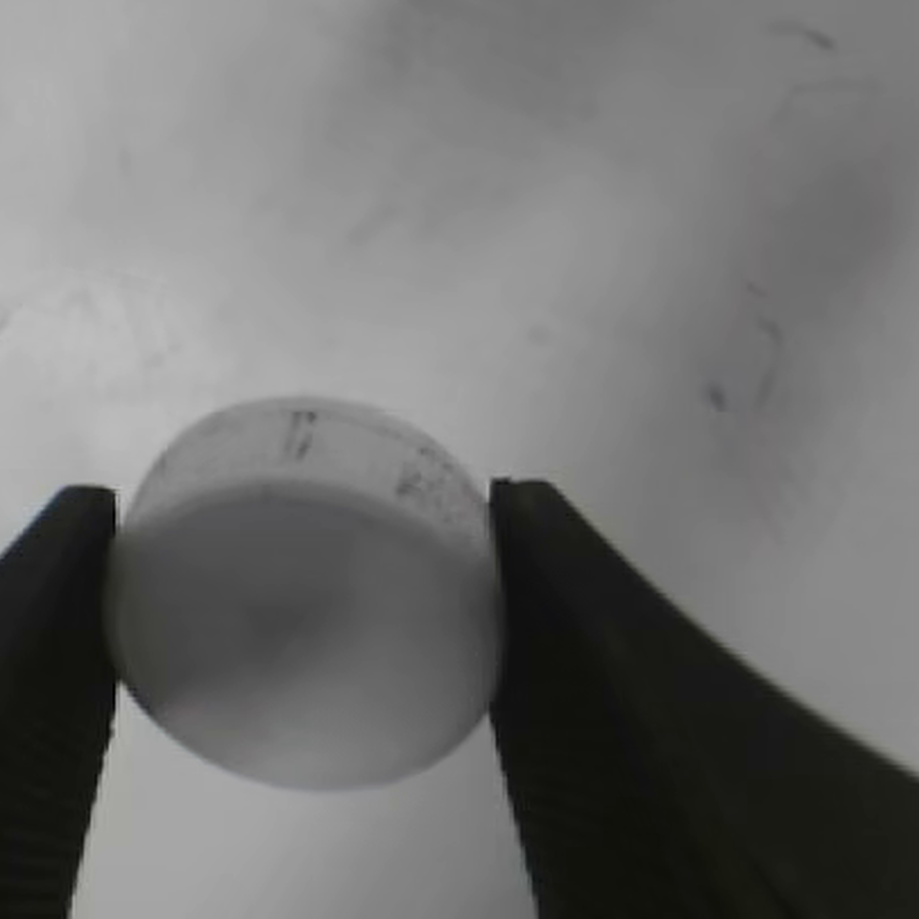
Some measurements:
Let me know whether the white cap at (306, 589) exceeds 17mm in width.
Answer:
yes
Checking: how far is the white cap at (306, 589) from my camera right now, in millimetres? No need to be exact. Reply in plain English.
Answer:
Measured from the camera, the white cap at (306, 589) is 99mm away.
